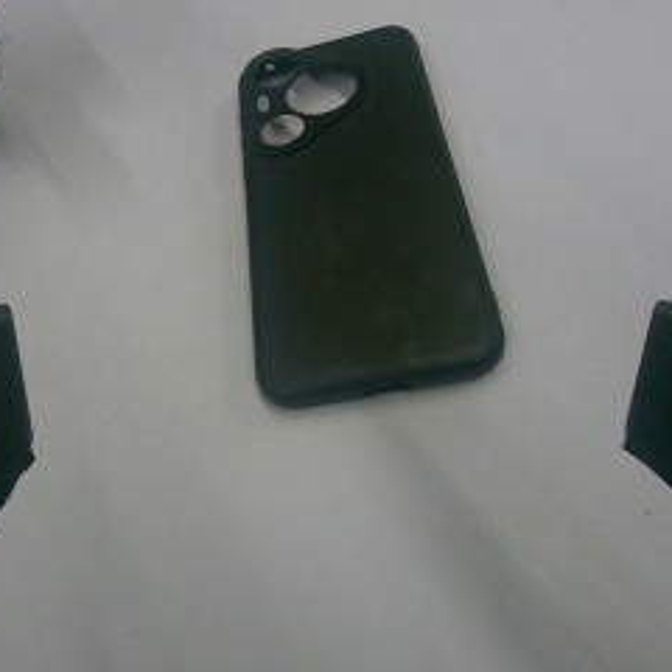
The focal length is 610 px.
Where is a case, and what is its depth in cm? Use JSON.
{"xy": [365, 225], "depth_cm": 21.0}
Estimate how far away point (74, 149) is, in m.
0.285
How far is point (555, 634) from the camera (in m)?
0.148
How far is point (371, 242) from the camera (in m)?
0.206
